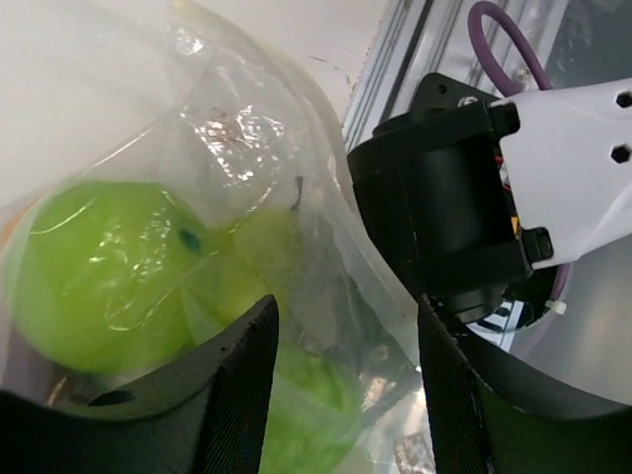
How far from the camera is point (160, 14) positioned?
1.103 ft

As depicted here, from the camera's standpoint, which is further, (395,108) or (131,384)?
(395,108)

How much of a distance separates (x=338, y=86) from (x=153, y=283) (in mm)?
201

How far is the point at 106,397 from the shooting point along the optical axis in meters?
0.078

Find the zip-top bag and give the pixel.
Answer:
[248,131]

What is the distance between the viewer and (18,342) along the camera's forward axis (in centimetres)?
20.0

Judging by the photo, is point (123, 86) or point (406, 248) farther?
point (123, 86)

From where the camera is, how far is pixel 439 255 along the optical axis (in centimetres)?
18.6

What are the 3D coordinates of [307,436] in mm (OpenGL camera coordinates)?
(-4, -87, -214)

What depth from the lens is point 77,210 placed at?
0.611 ft

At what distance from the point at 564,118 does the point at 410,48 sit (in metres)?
0.192

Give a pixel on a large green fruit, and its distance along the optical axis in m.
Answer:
(103, 274), 0.183 m

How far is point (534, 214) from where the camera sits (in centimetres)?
17.0

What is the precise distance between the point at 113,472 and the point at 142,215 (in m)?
0.150

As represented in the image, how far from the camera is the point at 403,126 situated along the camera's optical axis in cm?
19.3

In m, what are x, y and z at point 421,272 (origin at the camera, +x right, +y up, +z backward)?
(0.041, -0.014, -0.189)

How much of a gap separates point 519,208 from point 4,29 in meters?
0.344

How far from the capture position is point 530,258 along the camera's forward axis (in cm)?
17.2

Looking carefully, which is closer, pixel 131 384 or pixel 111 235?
pixel 131 384
